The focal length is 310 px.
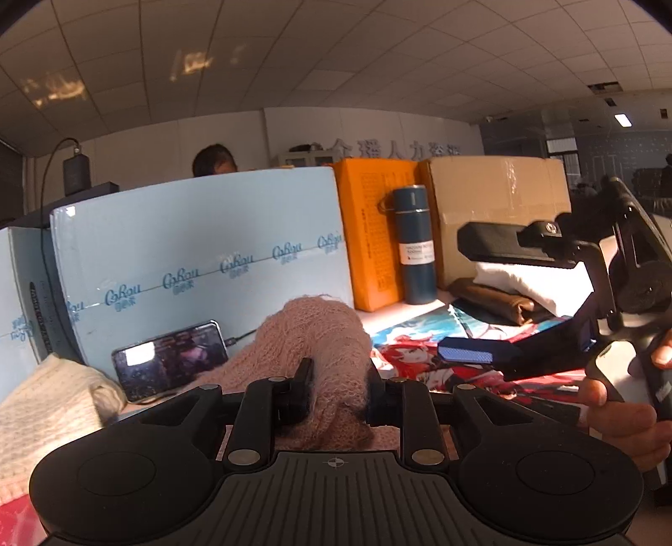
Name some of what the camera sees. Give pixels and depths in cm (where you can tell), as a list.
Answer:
- dark flask (413, 243): 54.4 cm
- fuzzy pink knit garment (319, 361)
- lit phone (169, 361): 36.2 cm
- orange box (378, 231): 56.8 cm
- cream knit (46, 415)
- colourful mat (424, 357): 35.9 cm

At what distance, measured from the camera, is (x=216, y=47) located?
1.965m

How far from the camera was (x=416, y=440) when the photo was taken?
2.64 inches

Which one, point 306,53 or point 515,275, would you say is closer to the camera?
point 515,275

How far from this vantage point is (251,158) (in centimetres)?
379.7

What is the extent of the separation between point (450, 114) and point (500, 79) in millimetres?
1647

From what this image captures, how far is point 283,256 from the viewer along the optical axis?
0.482 metres

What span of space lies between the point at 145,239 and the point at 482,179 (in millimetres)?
623

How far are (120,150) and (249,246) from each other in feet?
13.276

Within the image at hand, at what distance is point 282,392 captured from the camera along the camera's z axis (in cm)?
10.1

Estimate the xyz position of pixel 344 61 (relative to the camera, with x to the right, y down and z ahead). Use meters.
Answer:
(0.070, -2.423, 2.684)

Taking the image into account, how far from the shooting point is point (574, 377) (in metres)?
0.238

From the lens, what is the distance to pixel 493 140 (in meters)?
5.198

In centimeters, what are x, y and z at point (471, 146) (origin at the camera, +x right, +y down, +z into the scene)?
(262.2, -280.1, 529.7)

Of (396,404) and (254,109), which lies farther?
(254,109)

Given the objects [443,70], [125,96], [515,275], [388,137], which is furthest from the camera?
[388,137]

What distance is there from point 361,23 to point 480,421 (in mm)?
3000

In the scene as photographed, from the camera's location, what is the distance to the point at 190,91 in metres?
2.634
